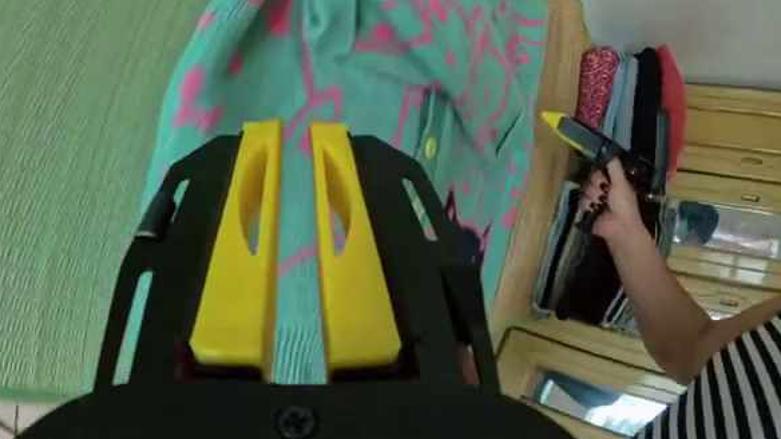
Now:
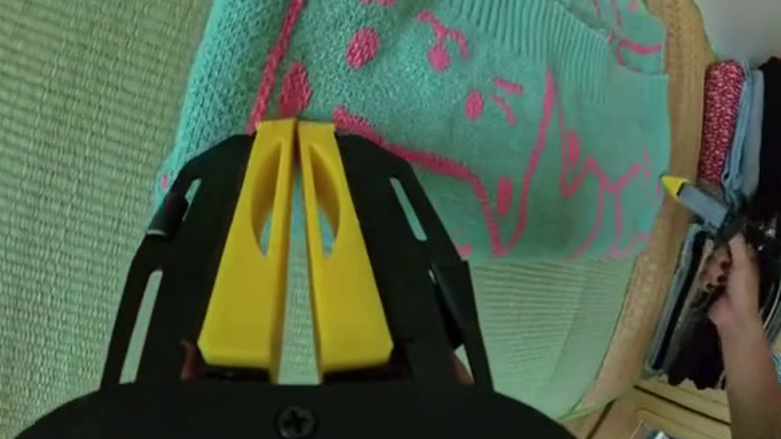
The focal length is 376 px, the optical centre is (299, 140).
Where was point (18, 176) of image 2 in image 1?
[11, 55]
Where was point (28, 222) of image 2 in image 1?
[17, 105]
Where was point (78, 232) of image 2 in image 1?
[68, 115]
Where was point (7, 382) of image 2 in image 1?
out of view
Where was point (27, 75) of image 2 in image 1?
out of view
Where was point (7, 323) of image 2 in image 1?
out of view
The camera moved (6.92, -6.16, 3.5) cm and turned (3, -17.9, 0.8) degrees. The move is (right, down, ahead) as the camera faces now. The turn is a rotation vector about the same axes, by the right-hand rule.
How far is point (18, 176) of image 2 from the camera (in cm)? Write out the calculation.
In image 1: (11, 55)
Lens distortion: too large to triangulate
Depth ≈ 20.0 cm
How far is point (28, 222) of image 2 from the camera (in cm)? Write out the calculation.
In image 1: (17, 105)
Lens distortion: too large to triangulate
Depth ≈ 20.3 cm
